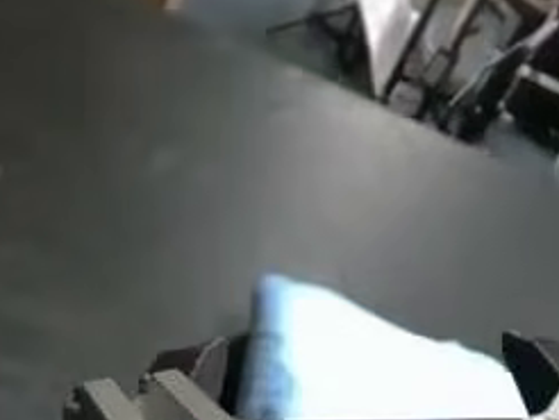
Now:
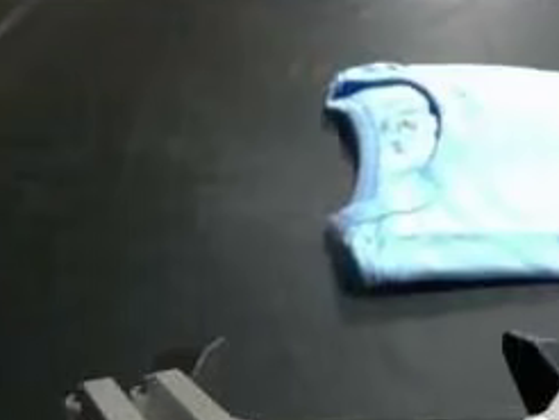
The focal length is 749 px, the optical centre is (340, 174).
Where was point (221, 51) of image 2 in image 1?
[68, 91]
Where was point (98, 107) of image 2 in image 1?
out of view
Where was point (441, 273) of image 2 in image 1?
out of view
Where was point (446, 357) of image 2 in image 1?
out of view
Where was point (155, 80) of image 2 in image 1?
out of view
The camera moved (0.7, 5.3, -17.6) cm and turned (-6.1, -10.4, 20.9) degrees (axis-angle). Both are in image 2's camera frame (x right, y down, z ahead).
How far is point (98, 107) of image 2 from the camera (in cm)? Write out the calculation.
In image 1: out of view, so can't triangulate
Depth by eye ≈ 50.1 cm
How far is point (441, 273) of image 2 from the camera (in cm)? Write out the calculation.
In image 1: out of view, so can't triangulate
Depth by eye ≈ 36.0 cm
